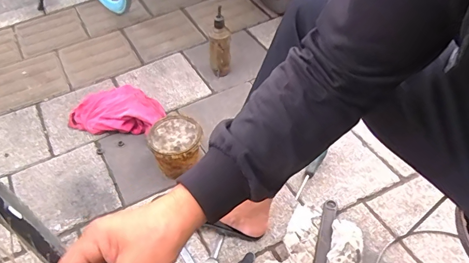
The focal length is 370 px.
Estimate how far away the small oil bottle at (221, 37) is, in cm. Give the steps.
Opposite edges: (220, 5), (220, 77)
Physical span ≈ 21.8 cm
Apparent span = 77 − 5 = 72 px
Distance from the camera = focal length × physical span ÷ apparent span = 370 × 21.8 ÷ 72 = 112.0 cm
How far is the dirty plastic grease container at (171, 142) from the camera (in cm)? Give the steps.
Opposite edges: (155, 159), (199, 124)
Physical span ≈ 14.1 cm
Apparent span = √((199 − 155)² + (159 − 124)²) = 56 px
Distance from the camera = focal length × physical span ÷ apparent span = 370 × 14.1 ÷ 56 = 93.2 cm
